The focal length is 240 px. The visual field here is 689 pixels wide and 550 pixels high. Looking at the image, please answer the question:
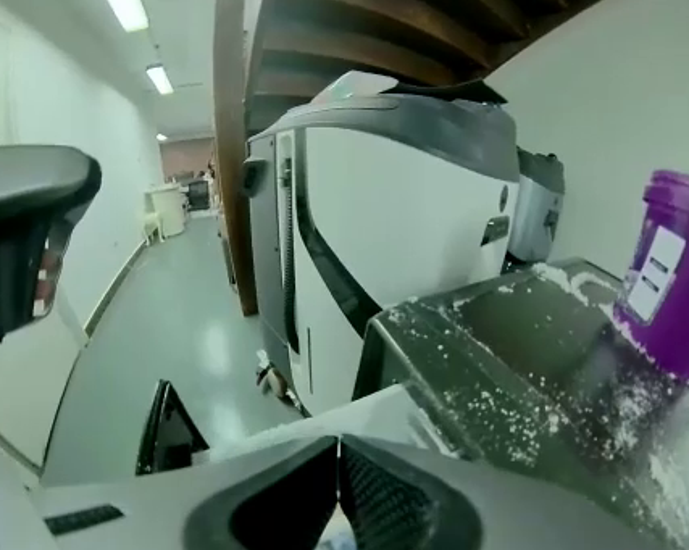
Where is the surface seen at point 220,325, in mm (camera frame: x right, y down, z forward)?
(-821, 313, 1471)

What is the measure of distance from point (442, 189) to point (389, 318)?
26.0 centimetres

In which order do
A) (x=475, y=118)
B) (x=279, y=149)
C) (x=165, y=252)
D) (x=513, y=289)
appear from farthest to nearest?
(x=165, y=252) → (x=279, y=149) → (x=475, y=118) → (x=513, y=289)

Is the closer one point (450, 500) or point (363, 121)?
point (450, 500)

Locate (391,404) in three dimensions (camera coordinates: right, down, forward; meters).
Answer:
(0.034, 0.091, 0.156)

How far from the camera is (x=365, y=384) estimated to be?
202 mm

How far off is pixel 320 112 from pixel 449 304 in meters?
0.42

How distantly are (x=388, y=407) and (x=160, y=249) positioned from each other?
144.45 inches

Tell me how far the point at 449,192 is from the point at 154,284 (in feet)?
8.30

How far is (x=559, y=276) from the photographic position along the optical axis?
10.59 inches

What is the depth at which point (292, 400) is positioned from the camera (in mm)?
948

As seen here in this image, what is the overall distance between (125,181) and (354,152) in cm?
364.3

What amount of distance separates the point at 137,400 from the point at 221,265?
161.4cm

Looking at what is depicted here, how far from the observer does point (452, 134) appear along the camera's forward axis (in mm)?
328

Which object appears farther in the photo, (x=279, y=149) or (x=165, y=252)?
(x=165, y=252)

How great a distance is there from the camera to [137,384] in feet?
3.16

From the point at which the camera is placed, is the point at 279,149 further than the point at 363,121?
Yes

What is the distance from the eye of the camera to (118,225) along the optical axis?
7.110 ft

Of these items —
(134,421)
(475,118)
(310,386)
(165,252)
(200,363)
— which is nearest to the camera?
(475,118)

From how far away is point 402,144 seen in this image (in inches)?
12.97

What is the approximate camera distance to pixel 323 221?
0.45 meters

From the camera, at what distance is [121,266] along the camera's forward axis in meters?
2.10

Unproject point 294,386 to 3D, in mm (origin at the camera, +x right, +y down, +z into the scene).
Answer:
(-167, 367, 741)
